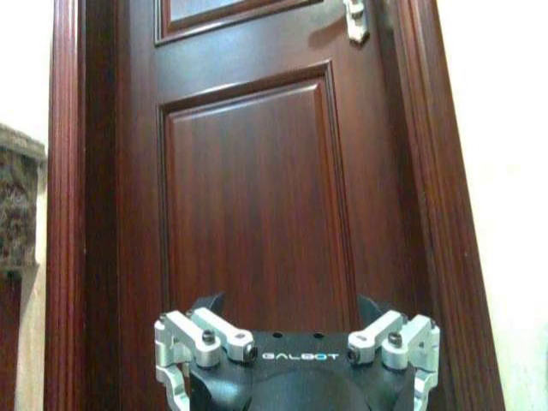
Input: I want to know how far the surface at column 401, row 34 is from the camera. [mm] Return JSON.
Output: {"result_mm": 538}
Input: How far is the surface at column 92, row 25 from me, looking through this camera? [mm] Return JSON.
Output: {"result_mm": 695}
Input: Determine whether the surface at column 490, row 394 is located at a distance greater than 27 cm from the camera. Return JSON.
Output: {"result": true}
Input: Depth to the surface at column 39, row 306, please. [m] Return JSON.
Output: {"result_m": 0.614}
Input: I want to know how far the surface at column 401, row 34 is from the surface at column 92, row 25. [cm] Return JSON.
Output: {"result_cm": 72.4}
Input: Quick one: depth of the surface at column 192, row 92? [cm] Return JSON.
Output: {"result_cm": 71.9}
